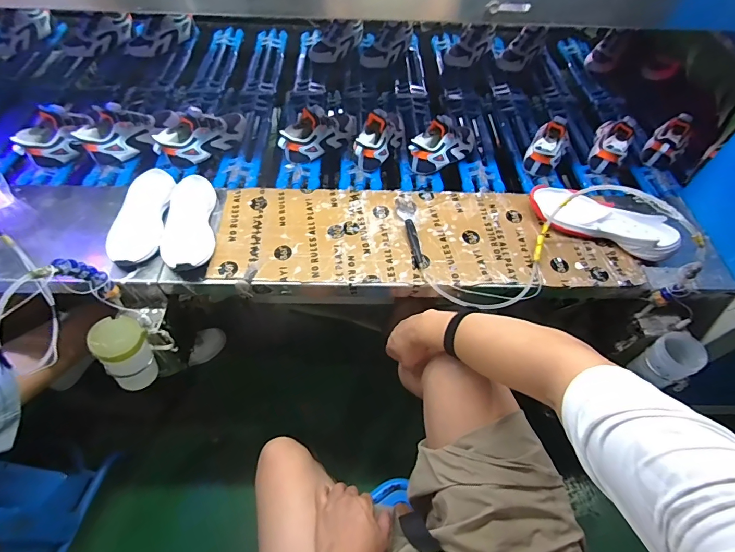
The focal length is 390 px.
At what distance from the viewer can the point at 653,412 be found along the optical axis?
295 millimetres

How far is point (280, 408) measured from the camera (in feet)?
3.837

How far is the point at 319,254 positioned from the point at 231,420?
2.309 feet

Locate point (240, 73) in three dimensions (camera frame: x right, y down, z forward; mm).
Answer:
(-360, -573, 1108)

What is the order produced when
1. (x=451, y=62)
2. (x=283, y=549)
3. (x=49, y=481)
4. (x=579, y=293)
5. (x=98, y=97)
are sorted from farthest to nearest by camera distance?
(x=451, y=62) > (x=98, y=97) > (x=49, y=481) > (x=579, y=293) > (x=283, y=549)

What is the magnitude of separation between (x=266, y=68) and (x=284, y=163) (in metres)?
0.424

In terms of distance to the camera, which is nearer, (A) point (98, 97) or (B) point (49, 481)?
(B) point (49, 481)

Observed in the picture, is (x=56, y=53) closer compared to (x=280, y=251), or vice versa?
(x=280, y=251)

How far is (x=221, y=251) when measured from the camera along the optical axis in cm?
69.9

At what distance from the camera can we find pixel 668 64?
100.3 cm

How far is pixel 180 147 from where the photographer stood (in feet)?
2.671

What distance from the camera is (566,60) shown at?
1.155 meters

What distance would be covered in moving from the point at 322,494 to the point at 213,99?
91.9cm

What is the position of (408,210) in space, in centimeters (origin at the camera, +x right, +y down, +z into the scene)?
(7.9, -12.6, 75.4)

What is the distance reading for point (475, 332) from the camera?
472 mm

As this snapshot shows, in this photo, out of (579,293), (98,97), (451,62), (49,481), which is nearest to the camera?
(579,293)

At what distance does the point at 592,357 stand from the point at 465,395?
0.192 meters

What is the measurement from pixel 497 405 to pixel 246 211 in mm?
554

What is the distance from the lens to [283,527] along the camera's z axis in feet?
1.797

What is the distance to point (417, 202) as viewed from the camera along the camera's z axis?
30.65 inches

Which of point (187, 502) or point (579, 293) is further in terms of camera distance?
point (187, 502)

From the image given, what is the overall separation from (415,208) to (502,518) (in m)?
0.524

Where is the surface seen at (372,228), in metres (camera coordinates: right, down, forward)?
(0.010, -0.090, 0.742)
